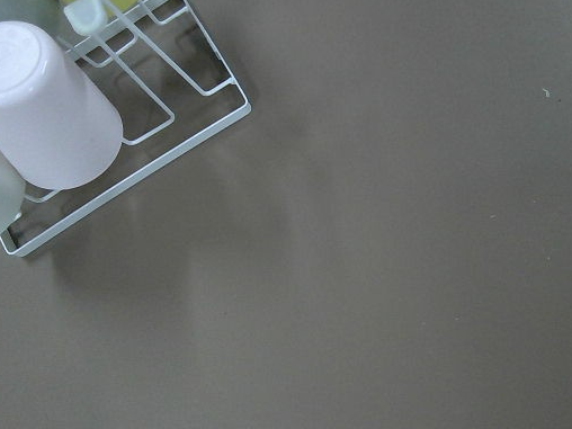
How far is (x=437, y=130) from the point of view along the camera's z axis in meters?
0.404

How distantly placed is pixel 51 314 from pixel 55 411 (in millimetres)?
75

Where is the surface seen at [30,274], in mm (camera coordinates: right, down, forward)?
(-207, 49, 433)

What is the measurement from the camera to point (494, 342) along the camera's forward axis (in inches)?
14.37

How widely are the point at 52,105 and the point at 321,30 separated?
0.752 feet

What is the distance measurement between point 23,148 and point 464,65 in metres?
0.319

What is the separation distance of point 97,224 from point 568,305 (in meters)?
0.365

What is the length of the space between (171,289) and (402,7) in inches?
11.55

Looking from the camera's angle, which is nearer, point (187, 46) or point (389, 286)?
point (389, 286)

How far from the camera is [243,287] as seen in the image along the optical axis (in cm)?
40.3

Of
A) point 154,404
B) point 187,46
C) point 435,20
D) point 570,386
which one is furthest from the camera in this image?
point 187,46

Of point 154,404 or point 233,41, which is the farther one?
point 233,41

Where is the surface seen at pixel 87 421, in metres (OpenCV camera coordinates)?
(-0.151, 0.158, 0.400)

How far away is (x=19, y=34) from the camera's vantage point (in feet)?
0.955

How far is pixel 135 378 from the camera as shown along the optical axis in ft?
1.317

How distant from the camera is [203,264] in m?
0.412

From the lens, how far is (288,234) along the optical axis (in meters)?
0.406

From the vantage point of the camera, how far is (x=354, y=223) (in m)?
0.399

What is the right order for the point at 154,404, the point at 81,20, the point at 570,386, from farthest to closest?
the point at 154,404
the point at 570,386
the point at 81,20

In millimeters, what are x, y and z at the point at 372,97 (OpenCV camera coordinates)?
(69, -93, 418)

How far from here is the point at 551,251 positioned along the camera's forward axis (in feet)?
1.219

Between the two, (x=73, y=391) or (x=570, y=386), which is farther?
(x=73, y=391)

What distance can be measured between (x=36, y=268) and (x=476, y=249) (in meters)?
0.348
